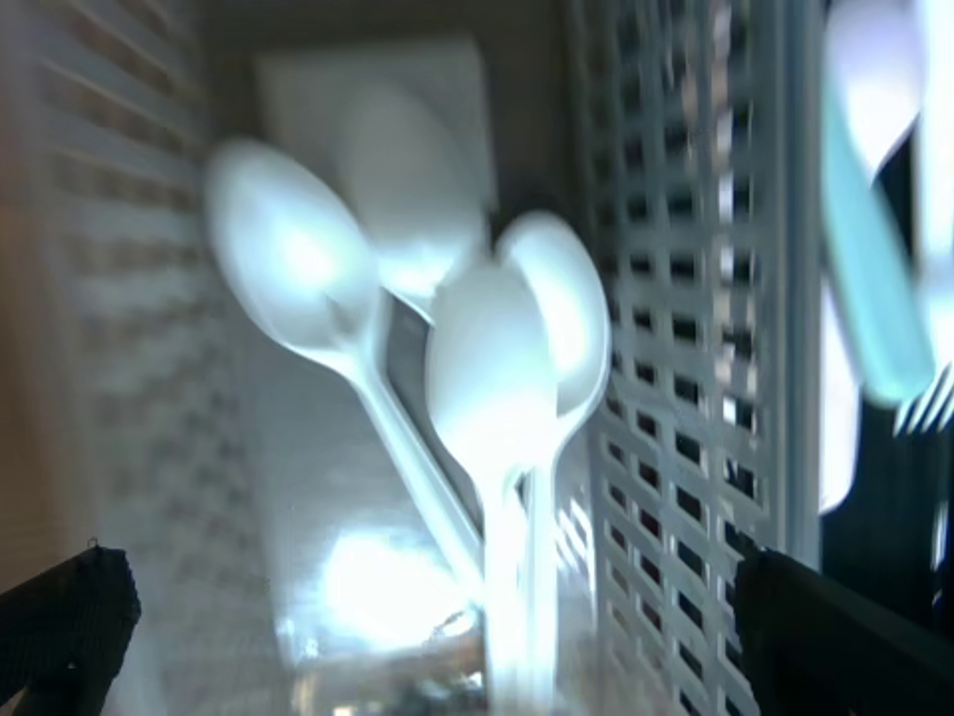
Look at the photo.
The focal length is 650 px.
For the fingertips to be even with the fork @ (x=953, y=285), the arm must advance 11.4 centimetres.
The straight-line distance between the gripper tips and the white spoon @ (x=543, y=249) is 10.5 centimetres.
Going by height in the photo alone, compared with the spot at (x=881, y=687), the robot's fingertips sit higher.
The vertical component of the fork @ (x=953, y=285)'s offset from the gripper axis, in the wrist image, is 0.7 centimetres up.
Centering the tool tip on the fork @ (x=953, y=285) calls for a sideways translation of 16.1 centimetres right.
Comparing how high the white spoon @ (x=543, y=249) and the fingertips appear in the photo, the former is higher.
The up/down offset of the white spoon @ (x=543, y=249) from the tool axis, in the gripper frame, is 2.2 centimetres up.
